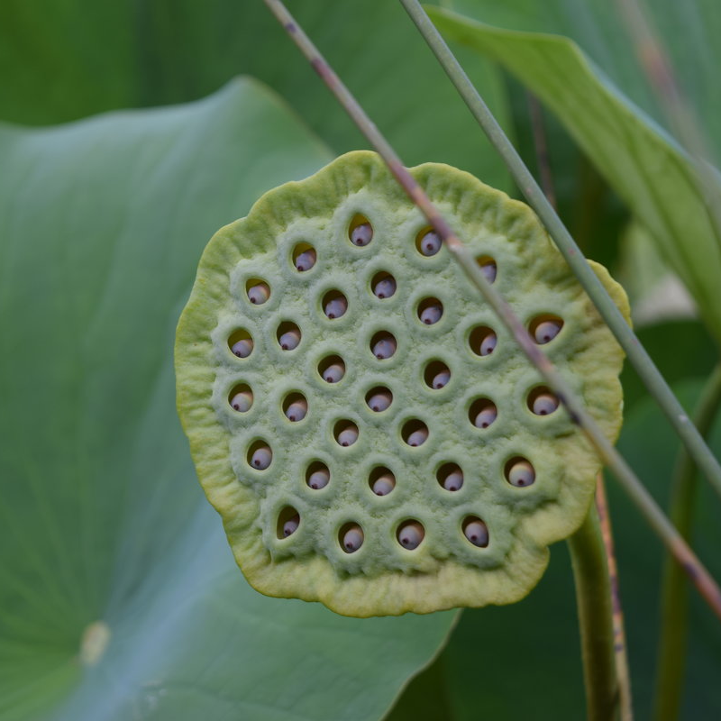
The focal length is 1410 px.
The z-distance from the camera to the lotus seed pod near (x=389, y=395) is 31 centimeters.
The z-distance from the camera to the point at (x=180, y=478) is 42 centimeters.
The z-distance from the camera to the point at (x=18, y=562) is 46 centimeters.
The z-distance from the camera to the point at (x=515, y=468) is 30 centimeters.
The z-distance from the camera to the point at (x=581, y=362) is 30 centimeters.
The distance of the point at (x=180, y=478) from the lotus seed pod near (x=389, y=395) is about 13 centimeters.
